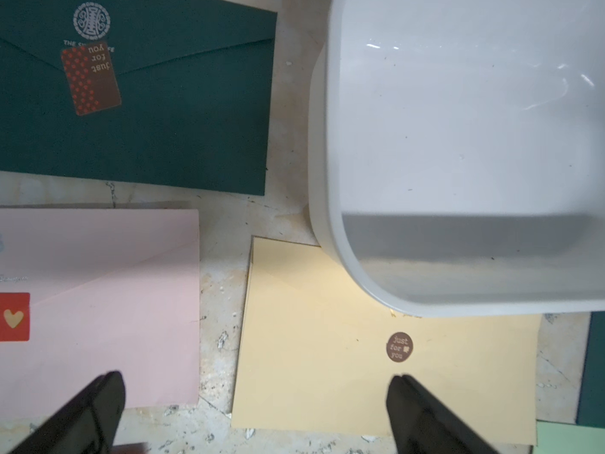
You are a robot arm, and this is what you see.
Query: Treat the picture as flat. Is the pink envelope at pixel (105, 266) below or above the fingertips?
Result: above
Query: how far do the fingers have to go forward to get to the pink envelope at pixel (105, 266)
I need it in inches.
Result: around 3.2 inches
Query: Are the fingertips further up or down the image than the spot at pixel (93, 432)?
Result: up
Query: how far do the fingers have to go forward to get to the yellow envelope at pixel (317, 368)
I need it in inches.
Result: around 2.6 inches
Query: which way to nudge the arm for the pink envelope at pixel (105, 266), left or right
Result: left
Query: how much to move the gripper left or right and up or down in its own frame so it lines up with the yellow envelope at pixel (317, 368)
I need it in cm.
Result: 3.7 centimeters right and 7.7 centimeters down
